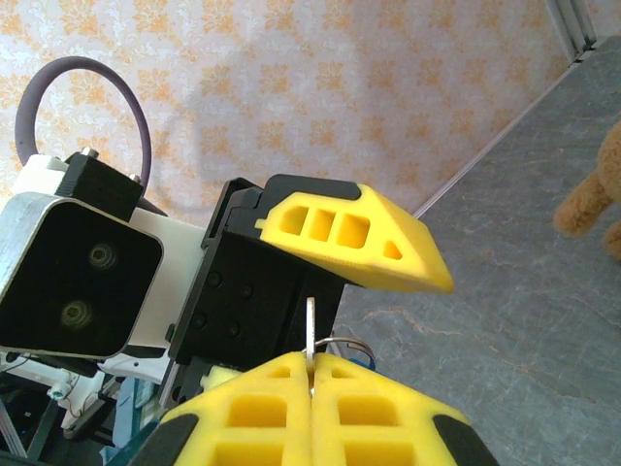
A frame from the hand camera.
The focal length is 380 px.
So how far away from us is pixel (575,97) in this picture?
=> Looks like 24.3 inches.
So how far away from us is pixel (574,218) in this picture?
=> Looks like 13.8 inches.
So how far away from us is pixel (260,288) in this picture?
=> Looks like 6.2 inches.
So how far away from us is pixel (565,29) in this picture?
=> Looks like 27.6 inches.
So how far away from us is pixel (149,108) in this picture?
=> Looks like 23.3 inches.
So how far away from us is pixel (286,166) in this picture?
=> Looks like 27.1 inches.
